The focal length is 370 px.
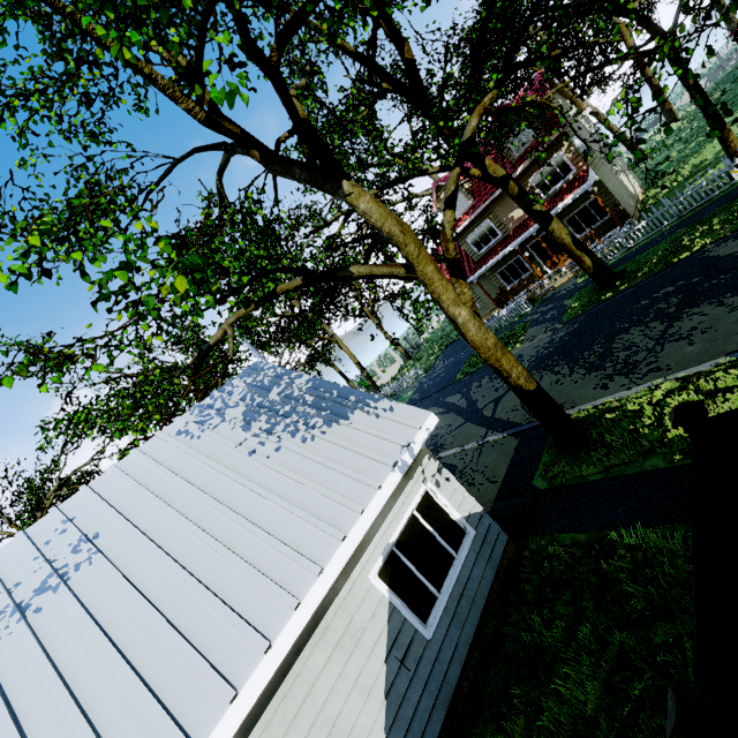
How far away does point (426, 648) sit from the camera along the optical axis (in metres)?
5.57

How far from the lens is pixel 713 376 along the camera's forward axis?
23.9ft

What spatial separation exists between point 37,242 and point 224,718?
4775mm

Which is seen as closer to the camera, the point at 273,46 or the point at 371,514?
the point at 371,514

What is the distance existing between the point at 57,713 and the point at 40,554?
249 cm

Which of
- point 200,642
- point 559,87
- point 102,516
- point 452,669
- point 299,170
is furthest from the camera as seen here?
point 559,87

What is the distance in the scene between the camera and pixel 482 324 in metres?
7.81

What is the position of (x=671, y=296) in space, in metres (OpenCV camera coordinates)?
(9.10, -2.17, 11.09)

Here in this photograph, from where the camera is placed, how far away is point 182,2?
4.23m

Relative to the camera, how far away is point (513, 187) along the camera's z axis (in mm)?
15453

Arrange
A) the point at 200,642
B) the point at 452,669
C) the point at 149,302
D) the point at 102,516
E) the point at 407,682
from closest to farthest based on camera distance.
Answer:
1. the point at 149,302
2. the point at 200,642
3. the point at 407,682
4. the point at 452,669
5. the point at 102,516

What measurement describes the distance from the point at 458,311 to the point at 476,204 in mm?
18029

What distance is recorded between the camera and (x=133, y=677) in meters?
4.09

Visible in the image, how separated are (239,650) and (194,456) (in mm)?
3524

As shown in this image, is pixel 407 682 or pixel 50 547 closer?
pixel 407 682

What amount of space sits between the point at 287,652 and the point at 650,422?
779 centimetres

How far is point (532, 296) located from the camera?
2228 cm

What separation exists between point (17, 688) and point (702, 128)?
131ft

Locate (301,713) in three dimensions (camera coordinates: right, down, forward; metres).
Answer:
(-0.82, 4.18, 4.48)

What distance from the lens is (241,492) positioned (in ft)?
19.7

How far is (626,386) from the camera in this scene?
30.3ft

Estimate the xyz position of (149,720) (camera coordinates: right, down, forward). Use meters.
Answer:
(-2.27, 3.62, 3.81)
